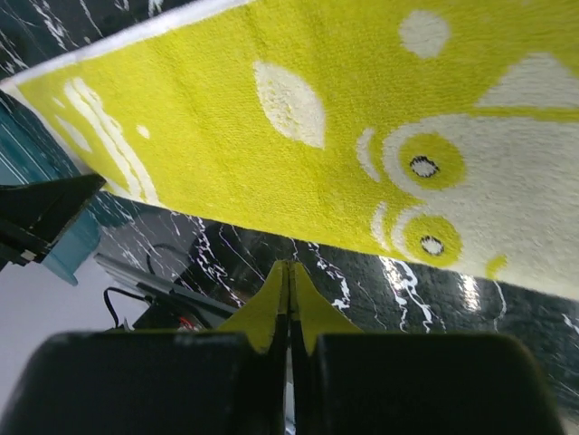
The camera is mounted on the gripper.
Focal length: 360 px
Find the depth of the surface at (333, 162). Roughly is fine.

0.15 m

Check which of the surface at (530, 24) and the surface at (352, 68) is farther from the camera.

The surface at (352, 68)

From where the camera stands, is the surface at (265, 175) or the surface at (11, 223) closer?

The surface at (265, 175)

What is the distance between the camera and the surface at (460, 82)? Roughly is fine.

0.10 m

Say whether the surface at (428, 64) is located less than 0.3 m from the camera that shot this. True or false?

True

